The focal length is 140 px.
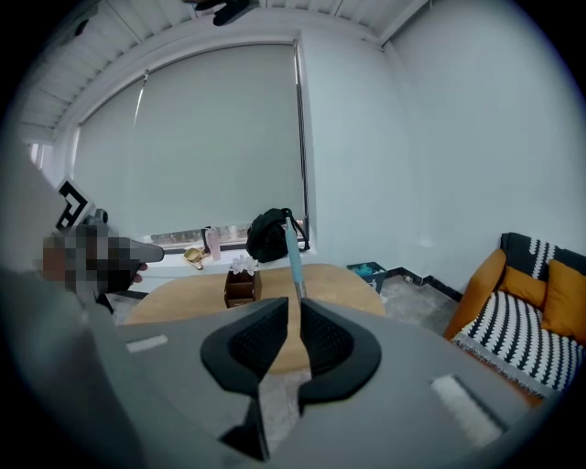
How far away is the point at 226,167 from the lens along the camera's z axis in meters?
0.98

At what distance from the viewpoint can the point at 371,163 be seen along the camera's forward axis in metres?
0.92

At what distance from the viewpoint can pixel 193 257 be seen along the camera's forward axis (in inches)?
38.03

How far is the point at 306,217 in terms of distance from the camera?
118.9cm

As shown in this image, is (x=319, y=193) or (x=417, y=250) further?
(x=417, y=250)

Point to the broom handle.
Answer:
(293, 250)

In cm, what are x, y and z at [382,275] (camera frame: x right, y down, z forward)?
(61.4, 30.7, 86.5)

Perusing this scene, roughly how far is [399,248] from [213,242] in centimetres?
162.3

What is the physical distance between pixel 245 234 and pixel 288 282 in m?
0.85

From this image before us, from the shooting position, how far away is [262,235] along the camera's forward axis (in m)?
0.88

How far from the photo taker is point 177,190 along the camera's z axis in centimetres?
93.6

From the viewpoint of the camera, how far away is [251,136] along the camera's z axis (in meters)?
0.95

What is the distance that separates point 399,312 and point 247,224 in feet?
4.57

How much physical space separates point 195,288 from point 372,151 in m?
1.42

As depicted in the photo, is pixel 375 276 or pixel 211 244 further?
pixel 211 244

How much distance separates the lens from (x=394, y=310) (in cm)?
82.4

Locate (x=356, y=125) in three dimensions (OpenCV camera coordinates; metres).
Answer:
(0.462, -0.813, 0.843)

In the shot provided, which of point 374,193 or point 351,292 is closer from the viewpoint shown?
point 351,292
